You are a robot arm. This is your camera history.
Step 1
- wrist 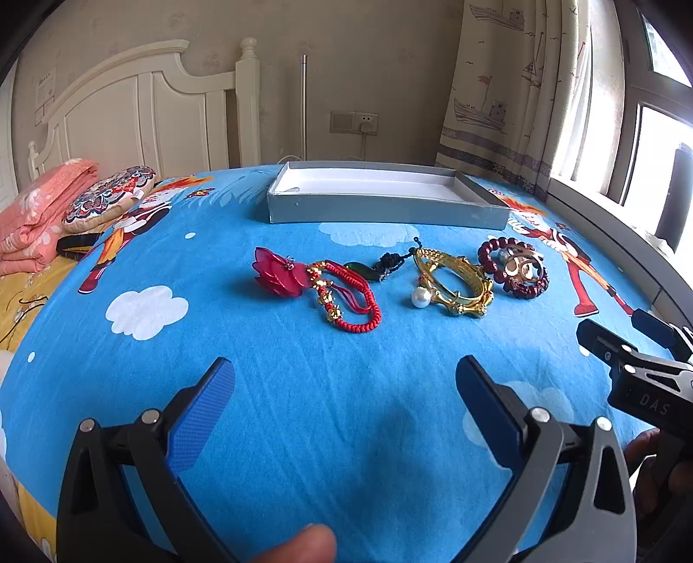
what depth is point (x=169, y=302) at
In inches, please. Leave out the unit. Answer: 6.8
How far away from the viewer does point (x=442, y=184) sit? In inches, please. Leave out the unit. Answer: 16.5
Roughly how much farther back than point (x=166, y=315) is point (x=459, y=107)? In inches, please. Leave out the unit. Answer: 17.5
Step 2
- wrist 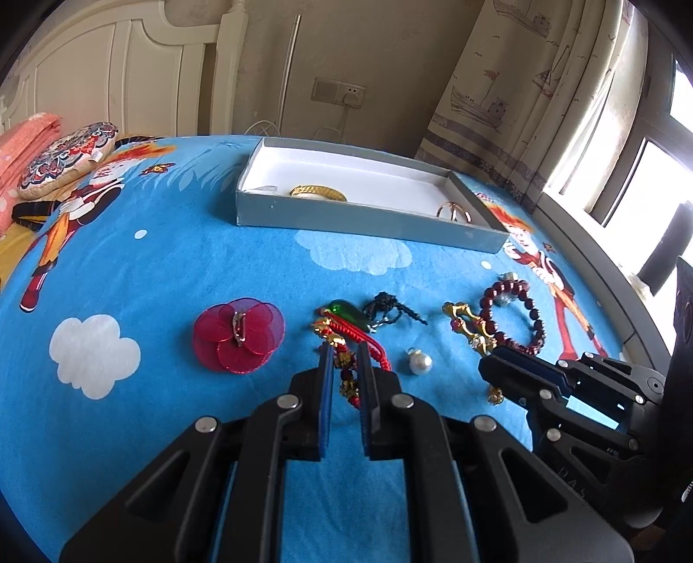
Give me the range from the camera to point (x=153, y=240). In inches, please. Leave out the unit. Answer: 7.1
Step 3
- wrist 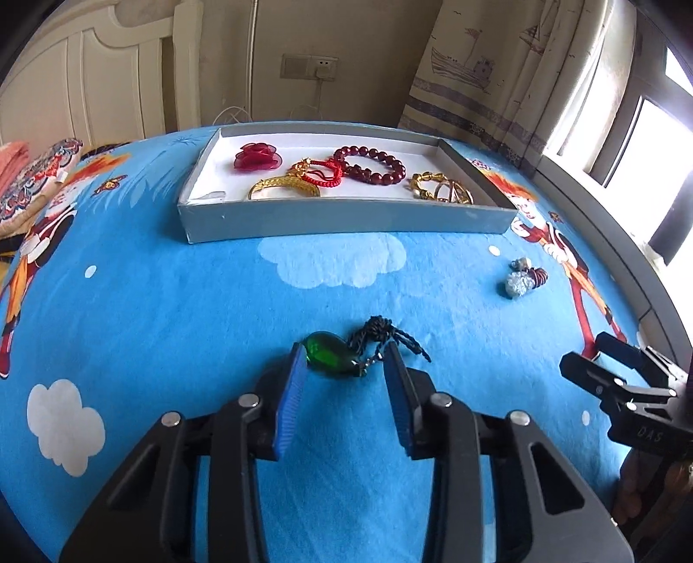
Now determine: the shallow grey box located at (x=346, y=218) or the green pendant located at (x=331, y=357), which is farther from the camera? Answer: shallow grey box
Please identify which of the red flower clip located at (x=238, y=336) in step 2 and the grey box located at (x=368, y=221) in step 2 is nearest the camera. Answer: red flower clip
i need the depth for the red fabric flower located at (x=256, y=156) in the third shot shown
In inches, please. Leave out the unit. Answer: 8.6
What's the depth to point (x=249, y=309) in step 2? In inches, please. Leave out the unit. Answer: 5.3
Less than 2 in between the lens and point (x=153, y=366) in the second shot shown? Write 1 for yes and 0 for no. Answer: 0
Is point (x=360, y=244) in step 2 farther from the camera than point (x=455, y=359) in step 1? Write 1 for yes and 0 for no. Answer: 1
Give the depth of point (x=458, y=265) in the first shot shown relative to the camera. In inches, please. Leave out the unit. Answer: 8.3
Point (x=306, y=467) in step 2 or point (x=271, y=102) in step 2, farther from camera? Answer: point (x=271, y=102) in step 2
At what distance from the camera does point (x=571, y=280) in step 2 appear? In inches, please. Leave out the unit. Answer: 12.2
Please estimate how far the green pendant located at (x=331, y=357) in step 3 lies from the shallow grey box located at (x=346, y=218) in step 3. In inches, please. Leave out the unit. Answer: 3.9
